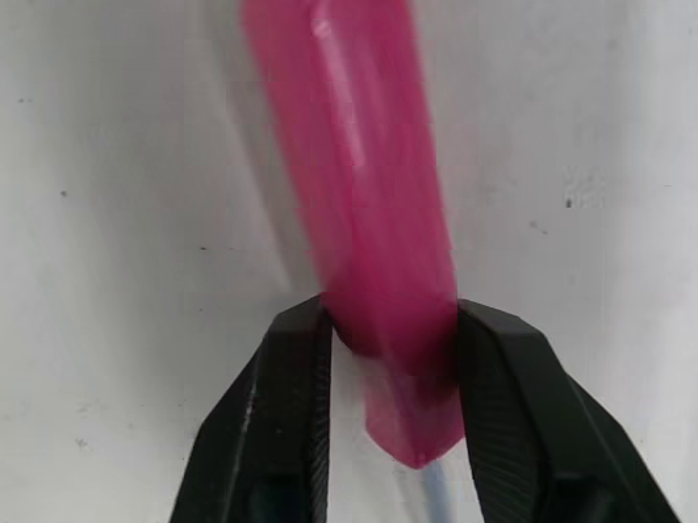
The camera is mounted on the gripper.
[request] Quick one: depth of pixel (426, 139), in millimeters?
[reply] Pixel (426, 139) sits about 75 millimeters away.
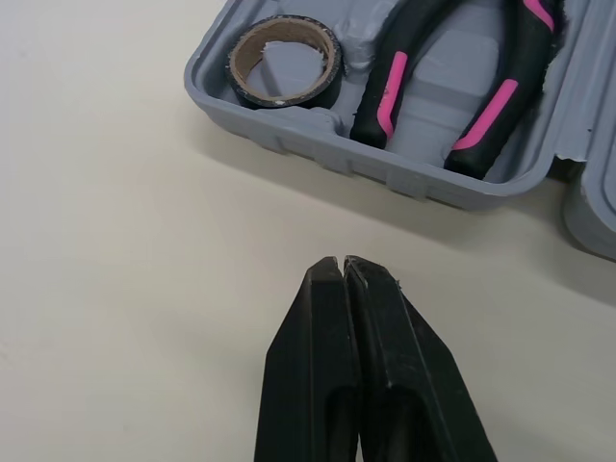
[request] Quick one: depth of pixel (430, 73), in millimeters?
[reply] Pixel (430, 73) sits about 134 millimeters away.
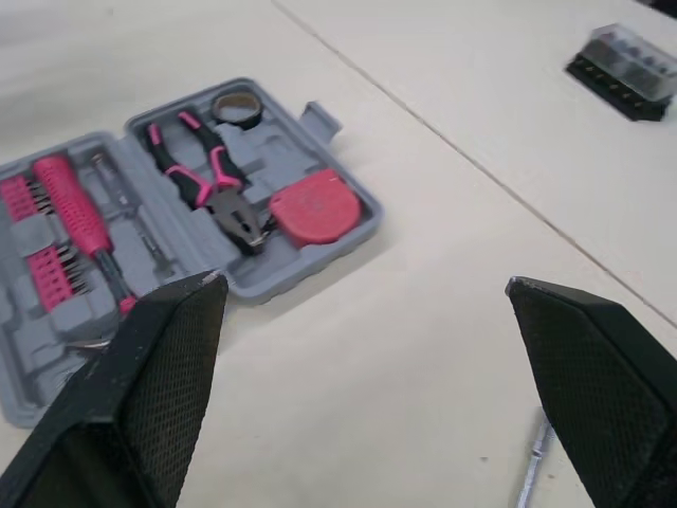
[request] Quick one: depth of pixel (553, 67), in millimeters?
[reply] Pixel (553, 67) sits about 452 millimeters away.
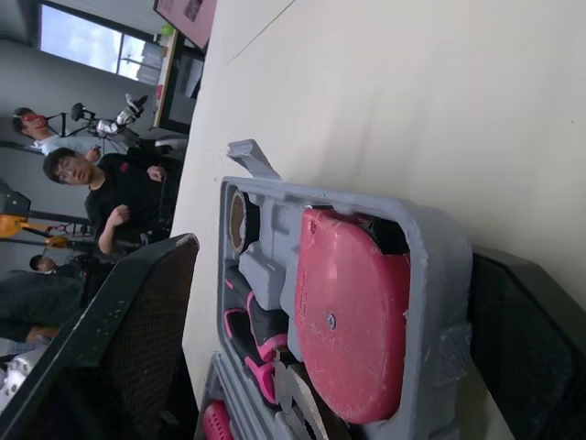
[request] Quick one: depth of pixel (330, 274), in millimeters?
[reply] Pixel (330, 274) sits about 107 millimeters away.
